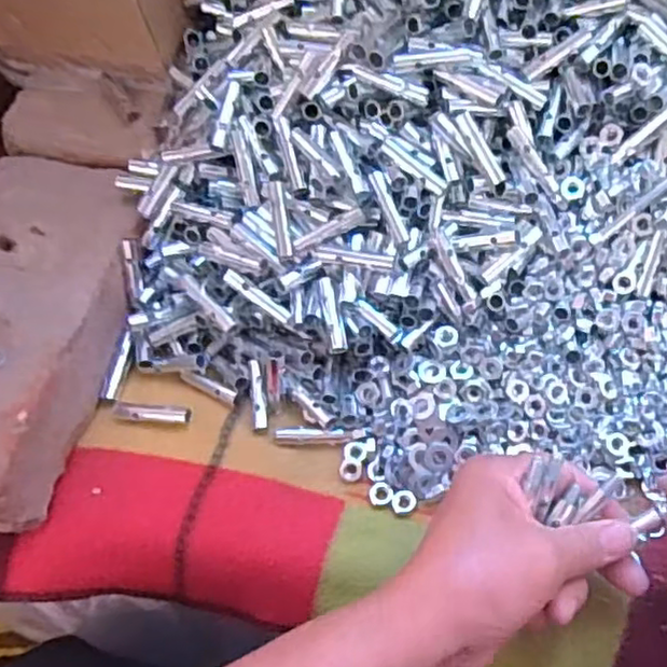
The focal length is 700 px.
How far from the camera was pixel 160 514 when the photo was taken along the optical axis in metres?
0.415

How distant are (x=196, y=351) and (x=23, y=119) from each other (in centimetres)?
20.8

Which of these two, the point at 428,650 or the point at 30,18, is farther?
the point at 30,18

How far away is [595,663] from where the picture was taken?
1.082 ft

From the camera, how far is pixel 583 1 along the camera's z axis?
0.406 meters

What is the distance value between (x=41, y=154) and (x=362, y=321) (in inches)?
9.84

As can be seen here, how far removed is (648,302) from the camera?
0.377 meters

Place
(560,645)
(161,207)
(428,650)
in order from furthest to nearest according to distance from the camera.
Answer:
(161,207)
(560,645)
(428,650)

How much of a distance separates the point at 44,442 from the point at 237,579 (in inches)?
5.02

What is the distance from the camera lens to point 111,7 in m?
0.472

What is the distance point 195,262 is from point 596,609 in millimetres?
304

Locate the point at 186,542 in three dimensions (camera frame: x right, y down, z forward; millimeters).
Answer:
(-78, 118, 408)

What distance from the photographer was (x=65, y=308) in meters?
0.431

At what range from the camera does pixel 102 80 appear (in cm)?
51.8

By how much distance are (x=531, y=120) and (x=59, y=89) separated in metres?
0.325

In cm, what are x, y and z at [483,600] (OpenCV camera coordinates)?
(6.1, 10.9, 26.9)

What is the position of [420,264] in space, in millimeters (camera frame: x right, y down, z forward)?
(53, -39, 408)

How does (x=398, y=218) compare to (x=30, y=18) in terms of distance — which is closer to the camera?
(x=398, y=218)

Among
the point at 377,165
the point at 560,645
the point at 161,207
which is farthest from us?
the point at 161,207

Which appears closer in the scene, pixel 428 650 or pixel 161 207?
pixel 428 650

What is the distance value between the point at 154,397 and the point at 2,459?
0.090 meters

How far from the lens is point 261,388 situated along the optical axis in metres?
0.438

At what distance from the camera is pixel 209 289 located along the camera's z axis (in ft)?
1.466
